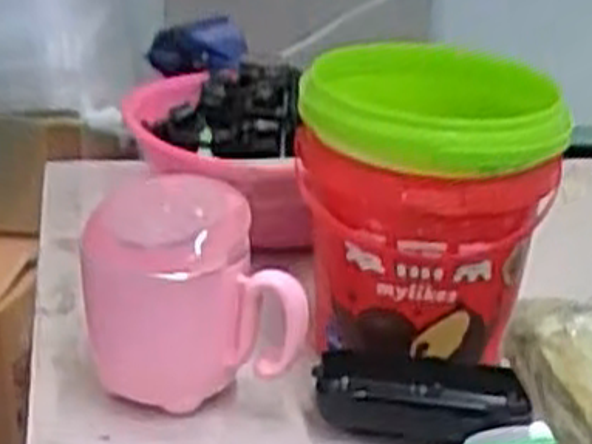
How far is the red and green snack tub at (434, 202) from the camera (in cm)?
58.4
